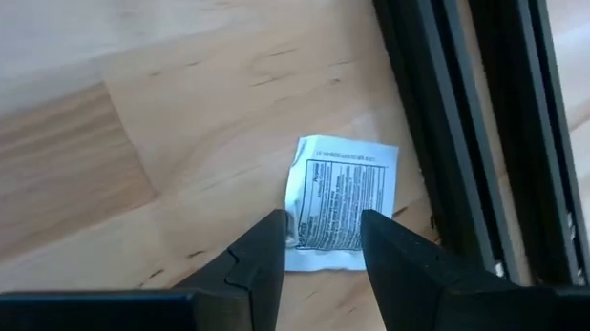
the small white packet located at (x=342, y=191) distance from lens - 12.1 centimetres.
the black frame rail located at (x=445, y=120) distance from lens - 12.5 centimetres.
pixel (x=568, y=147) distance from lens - 15.5 centimetres.
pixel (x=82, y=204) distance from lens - 9.1 centimetres.
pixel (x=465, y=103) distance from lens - 13.0 centimetres.
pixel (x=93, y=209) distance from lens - 9.2 centimetres.
